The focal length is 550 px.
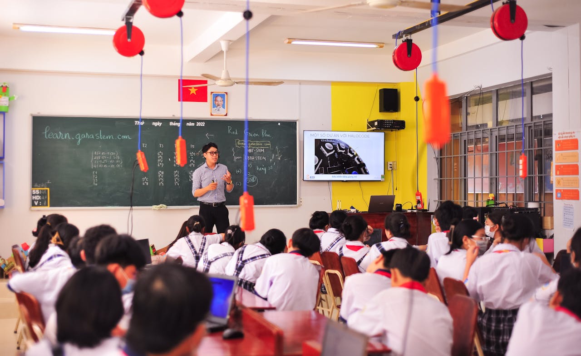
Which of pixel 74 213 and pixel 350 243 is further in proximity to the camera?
pixel 74 213

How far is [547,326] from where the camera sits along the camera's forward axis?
6.40ft

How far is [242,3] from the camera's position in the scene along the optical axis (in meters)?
5.02

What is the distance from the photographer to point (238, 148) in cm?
811

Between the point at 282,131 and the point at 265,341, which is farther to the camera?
the point at 282,131

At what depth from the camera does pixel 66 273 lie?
9.46ft

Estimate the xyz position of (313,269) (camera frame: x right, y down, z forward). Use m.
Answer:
(0.15, 0.61, 3.63)

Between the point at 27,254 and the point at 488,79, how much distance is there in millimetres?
5853

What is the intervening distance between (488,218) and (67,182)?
549cm

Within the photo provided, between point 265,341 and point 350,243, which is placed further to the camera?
point 350,243

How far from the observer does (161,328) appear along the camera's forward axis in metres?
1.33

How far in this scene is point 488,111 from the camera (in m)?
7.53

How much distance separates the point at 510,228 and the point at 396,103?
16.7ft

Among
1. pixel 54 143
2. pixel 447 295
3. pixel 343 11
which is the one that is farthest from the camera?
pixel 54 143

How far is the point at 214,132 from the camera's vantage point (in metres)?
8.04

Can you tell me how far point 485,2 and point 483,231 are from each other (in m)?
1.99

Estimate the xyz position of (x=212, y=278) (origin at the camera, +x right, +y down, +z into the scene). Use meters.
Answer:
(-0.38, 0.48, 2.64)

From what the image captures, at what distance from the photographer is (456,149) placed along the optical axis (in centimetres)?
815

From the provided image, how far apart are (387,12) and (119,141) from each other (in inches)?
167

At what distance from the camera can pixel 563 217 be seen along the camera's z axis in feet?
19.4

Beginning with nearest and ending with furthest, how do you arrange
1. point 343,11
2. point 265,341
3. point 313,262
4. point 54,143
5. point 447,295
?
point 265,341, point 447,295, point 313,262, point 343,11, point 54,143

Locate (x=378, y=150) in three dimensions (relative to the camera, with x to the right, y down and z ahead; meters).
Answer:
(1.36, -0.43, 8.44)

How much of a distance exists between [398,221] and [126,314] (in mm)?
2741
